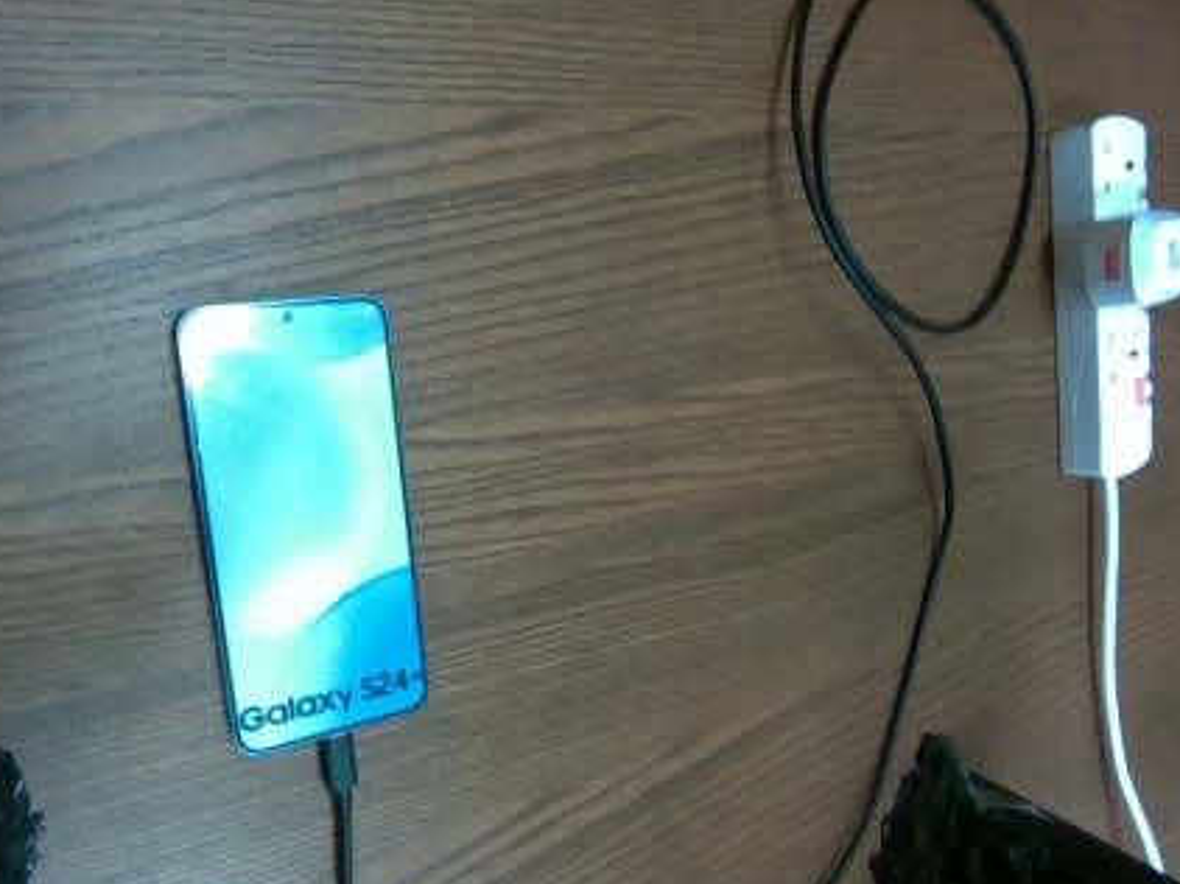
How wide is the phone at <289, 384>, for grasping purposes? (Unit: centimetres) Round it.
It's about 7cm across.
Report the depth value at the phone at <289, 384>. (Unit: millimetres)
Depth: 318mm.
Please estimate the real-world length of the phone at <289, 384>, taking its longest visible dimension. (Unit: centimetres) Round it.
I'd guess 16cm.
